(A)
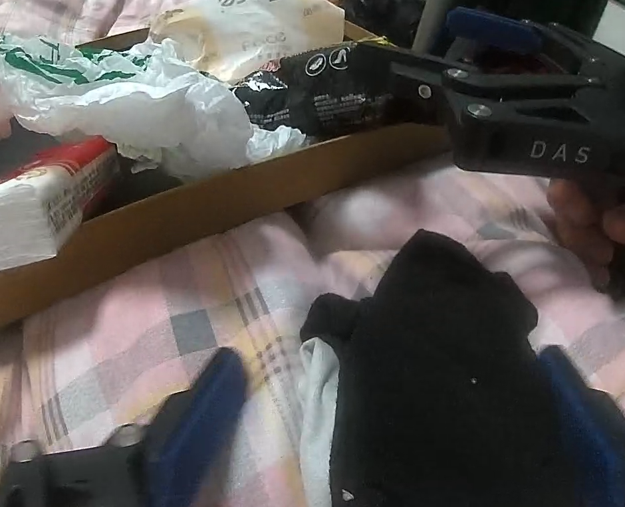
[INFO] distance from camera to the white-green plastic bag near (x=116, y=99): 102 mm
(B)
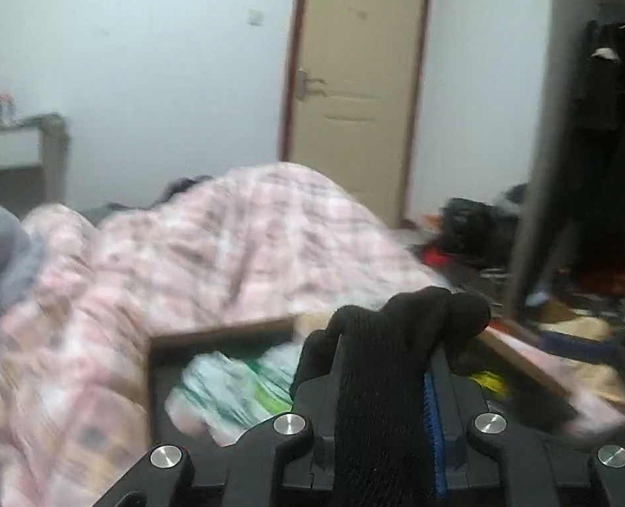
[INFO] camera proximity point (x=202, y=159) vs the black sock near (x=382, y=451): the black sock near (x=382, y=451)
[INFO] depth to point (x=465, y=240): 1439 mm
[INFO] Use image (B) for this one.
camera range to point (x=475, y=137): 2064 mm
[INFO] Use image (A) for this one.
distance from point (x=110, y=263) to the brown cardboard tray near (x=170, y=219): 32 mm
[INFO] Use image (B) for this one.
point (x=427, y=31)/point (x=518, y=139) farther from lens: point (x=427, y=31)
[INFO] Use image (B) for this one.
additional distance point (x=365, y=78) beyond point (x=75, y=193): 390 mm
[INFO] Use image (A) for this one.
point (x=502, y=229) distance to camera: 174 mm
